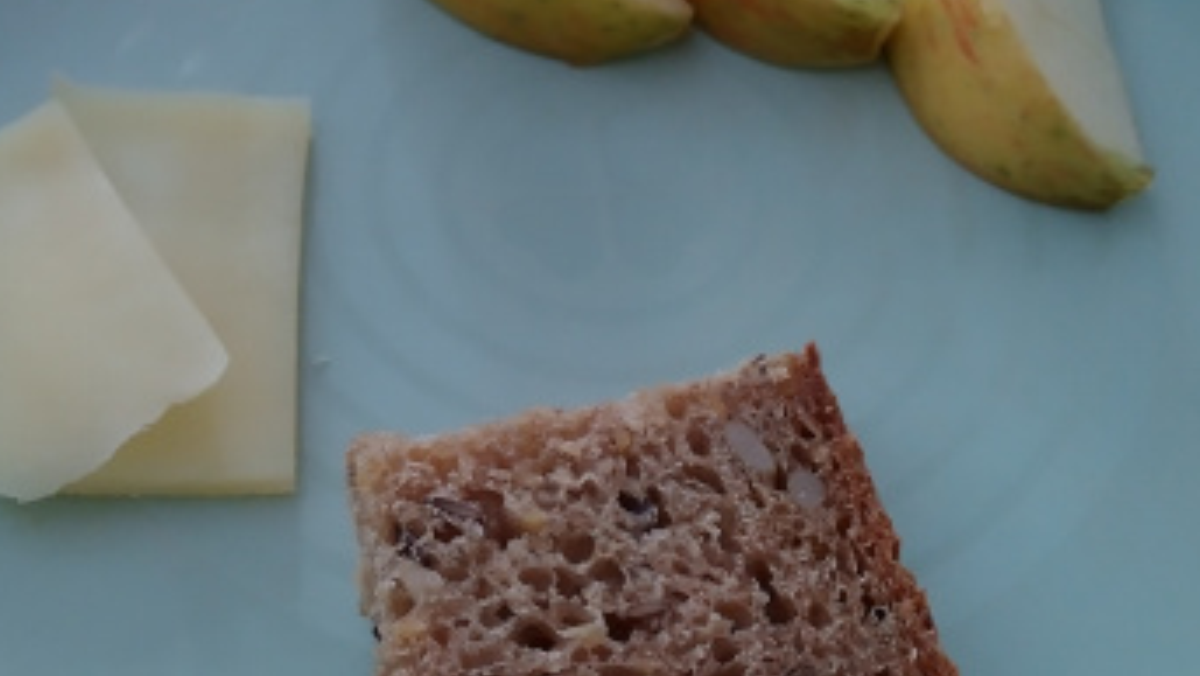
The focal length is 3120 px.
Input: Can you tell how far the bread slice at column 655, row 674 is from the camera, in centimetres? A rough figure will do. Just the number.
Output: 36
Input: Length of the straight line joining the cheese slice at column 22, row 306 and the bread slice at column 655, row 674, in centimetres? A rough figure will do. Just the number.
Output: 9
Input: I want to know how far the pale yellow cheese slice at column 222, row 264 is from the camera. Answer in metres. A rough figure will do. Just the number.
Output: 0.40
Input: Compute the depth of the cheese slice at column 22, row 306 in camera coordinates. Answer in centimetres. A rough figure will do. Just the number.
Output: 39
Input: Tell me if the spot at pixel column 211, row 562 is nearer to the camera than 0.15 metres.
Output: no
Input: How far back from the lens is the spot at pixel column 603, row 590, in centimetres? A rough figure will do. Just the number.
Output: 37
